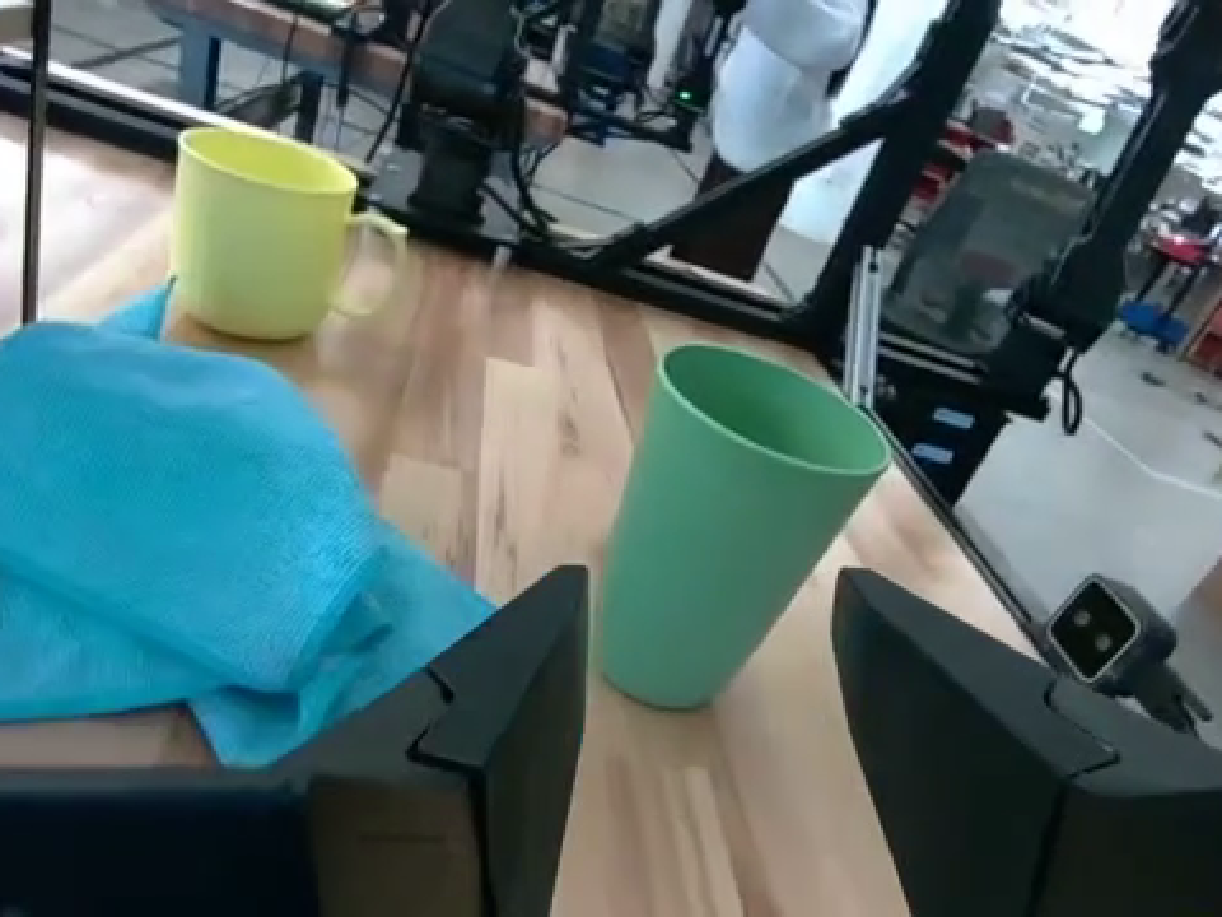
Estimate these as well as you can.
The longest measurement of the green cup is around 5.2 in.
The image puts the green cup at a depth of 9.7 in.
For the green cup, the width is 2.7 in.
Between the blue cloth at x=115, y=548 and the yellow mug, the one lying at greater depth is the yellow mug.
